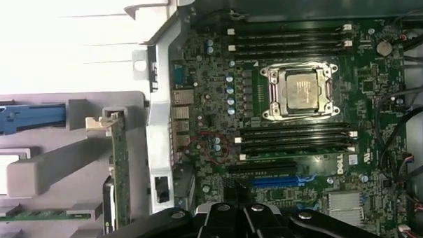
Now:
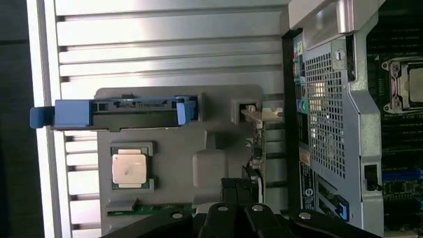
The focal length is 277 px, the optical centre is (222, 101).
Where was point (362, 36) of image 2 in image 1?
[163, 46]
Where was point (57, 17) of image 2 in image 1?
out of view
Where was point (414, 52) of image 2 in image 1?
[294, 58]
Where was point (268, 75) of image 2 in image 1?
hidden
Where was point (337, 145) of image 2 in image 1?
hidden
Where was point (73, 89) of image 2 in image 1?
out of view
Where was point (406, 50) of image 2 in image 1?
[285, 56]
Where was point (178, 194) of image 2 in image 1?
[62, 200]
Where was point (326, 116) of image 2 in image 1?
hidden
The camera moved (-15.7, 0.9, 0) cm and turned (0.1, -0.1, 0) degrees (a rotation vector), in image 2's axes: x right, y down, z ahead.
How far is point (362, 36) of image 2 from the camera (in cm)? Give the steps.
Same point in image 1: (163, 46)
Lens distortion: small
With the camera's turn undone = (163, 46) rotated by (-0.1, 0.1, 0) degrees = (164, 47)
Disparity in x = 164 - 362 = -198 px
Pixels from centre = 164 - 222 = -58 px
Depth = (focal length * move right - pixels from centre * move ahead) / disparity = (277 * (-15.7) - (-58) * 0) / (-198) = (-4348.9 - 0) / (-198) = -4348.9 / (-198) = 22.0 cm
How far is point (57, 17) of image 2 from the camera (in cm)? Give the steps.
Same point in image 1: out of view, so can't triangulate
Depth by eye ≈ 36.8 cm
